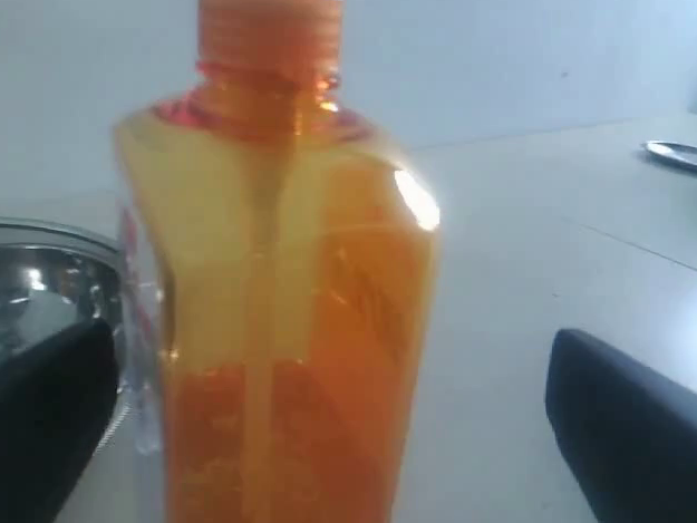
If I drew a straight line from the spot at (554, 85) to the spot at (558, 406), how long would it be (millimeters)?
approx. 1067 mm
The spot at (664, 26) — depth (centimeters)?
approx. 125 cm
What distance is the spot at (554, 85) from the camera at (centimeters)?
approx. 106 cm
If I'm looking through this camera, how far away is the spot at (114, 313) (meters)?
approx. 0.29 m
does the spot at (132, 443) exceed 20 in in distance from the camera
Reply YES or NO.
NO
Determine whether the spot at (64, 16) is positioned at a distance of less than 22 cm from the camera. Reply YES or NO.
NO
